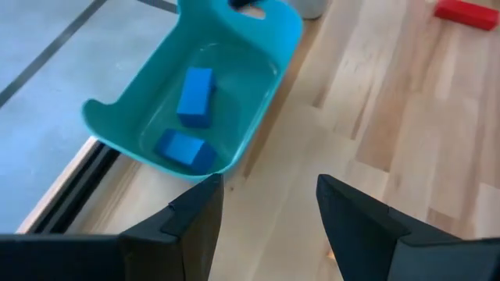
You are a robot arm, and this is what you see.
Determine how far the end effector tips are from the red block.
about 41.0 centimeters
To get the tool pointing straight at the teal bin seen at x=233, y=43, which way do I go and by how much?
3.5 centimeters left; 6.5 centimeters up
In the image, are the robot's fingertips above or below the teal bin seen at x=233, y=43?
below
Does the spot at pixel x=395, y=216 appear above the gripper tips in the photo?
no
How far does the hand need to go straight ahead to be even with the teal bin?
about 25.0 centimeters
